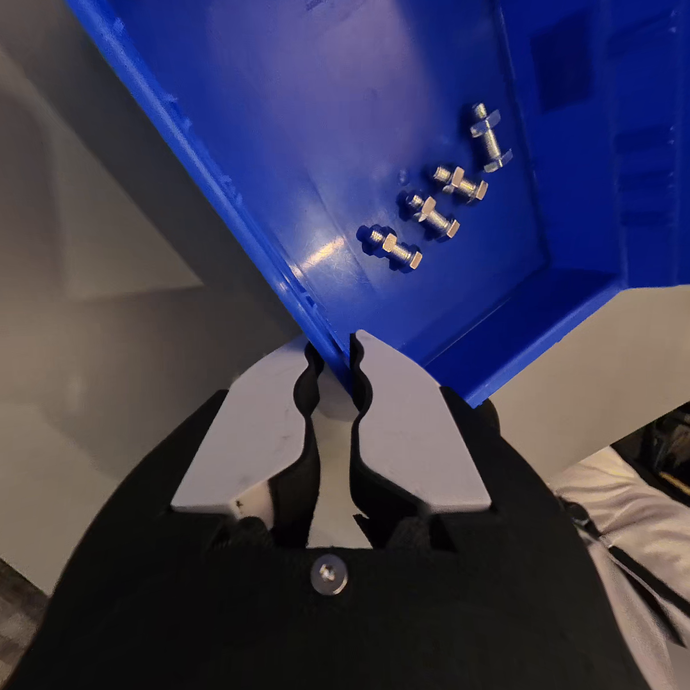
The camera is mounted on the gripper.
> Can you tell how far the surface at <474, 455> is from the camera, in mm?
Looks like 74mm.
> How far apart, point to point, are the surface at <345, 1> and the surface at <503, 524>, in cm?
Straight line: 22.4cm.
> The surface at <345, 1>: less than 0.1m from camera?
No
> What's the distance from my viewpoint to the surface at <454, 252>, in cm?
Approximately 22.6cm.
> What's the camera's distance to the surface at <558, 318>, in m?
The surface at <558, 318> sits about 0.226m away.
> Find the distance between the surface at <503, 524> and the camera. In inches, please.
About 2.4in from the camera.
